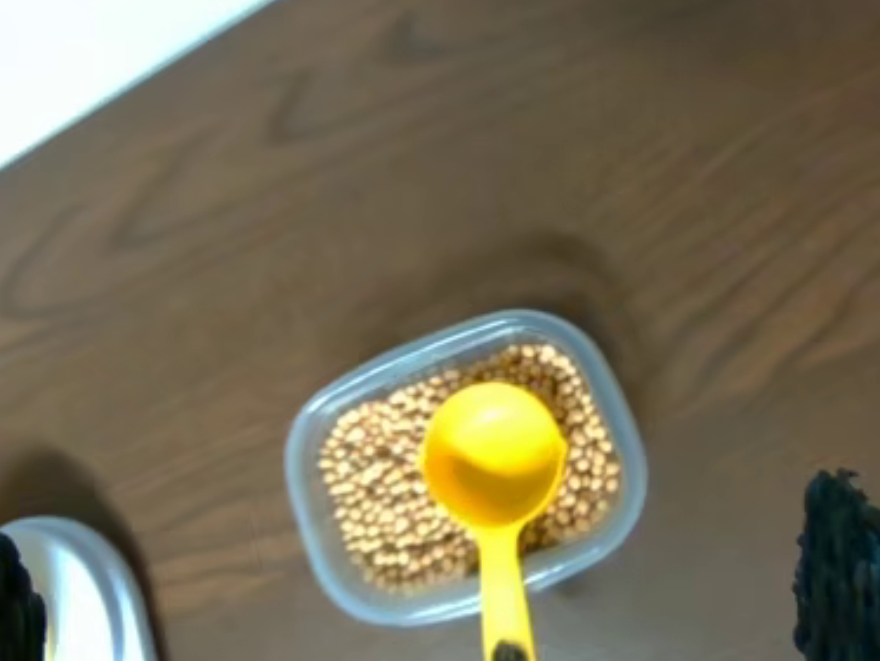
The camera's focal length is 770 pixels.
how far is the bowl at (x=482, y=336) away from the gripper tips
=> 268 mm
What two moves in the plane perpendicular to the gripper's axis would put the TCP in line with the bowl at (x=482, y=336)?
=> 42 mm to the right / 89 mm down
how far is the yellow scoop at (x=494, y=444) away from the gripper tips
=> 261 mm
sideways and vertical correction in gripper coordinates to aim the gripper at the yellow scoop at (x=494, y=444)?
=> 47 mm to the right / 130 mm down
